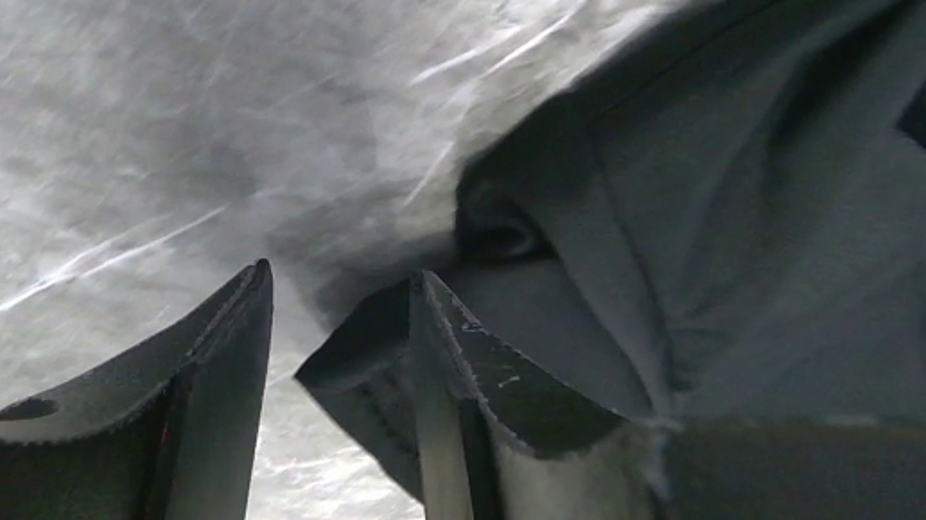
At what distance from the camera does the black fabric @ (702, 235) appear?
approximately 6.3 inches
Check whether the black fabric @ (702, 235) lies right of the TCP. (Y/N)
Y
